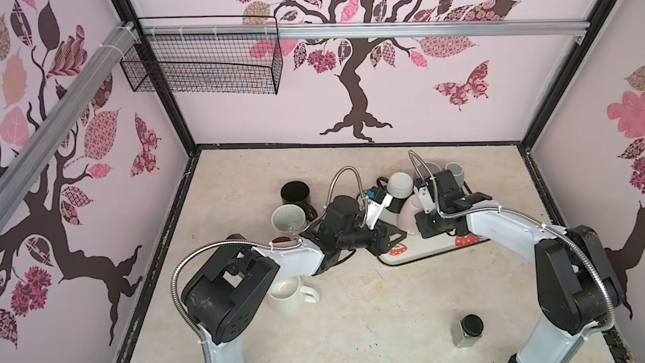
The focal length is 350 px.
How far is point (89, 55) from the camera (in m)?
0.78
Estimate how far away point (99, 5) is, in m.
0.82
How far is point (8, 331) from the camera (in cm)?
58.9
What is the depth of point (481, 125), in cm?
123.2
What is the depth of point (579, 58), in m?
0.99
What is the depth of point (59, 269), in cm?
69.5
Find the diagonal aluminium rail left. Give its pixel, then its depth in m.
(124, 37), 0.845 m
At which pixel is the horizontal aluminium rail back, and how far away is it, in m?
(346, 29), 0.945 m
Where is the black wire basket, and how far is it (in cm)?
(186, 54), 96.2 cm
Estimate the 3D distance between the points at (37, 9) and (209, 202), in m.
0.60
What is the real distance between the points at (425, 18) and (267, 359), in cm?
93.6
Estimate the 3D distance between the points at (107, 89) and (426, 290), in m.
0.92
